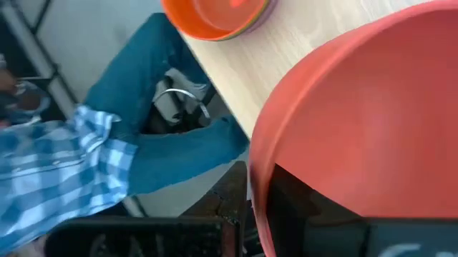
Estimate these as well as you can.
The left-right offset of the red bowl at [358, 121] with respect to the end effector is 0.069 meters to the right.
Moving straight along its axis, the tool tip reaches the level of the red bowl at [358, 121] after 0.040 meters.
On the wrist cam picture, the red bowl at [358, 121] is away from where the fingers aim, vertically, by 0.010 meters up.
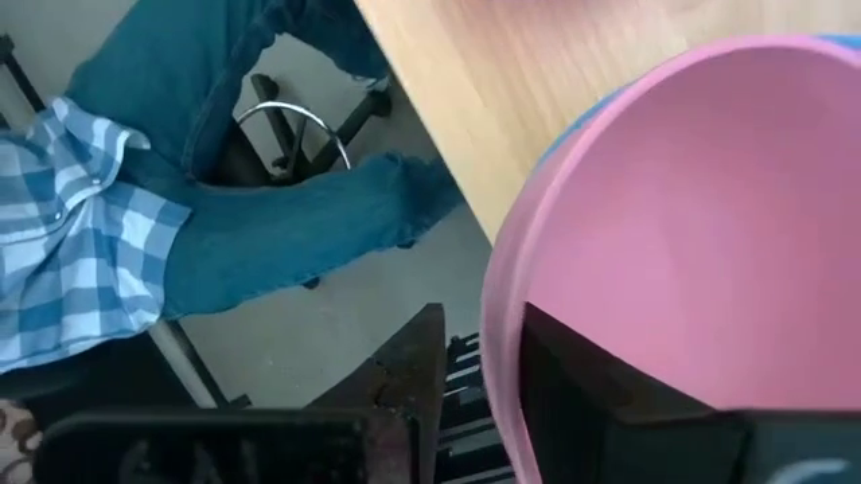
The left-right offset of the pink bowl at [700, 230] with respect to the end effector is 0.078 meters to the right.
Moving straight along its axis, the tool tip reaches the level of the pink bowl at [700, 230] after 0.039 meters.
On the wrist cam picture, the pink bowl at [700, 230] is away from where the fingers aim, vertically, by 0.010 meters up.
